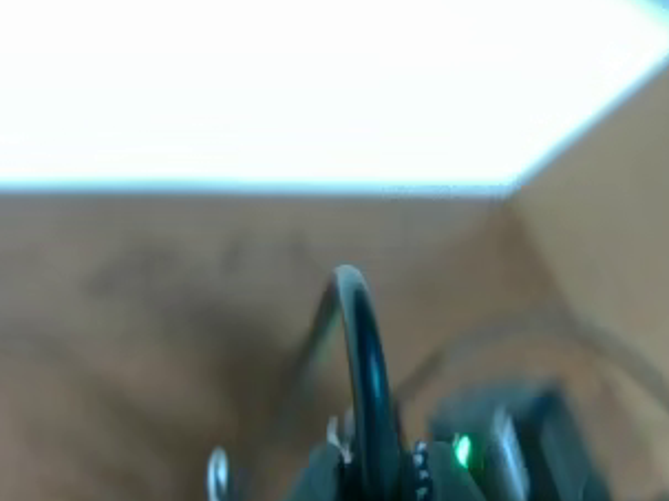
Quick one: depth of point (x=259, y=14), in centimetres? 55.0 cm
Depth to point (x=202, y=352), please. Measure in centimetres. 64.0 cm
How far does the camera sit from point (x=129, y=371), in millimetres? 589 mm
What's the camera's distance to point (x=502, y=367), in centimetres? 88.0 cm
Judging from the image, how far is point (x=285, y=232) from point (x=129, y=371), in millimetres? 254 mm
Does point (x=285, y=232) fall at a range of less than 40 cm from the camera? No
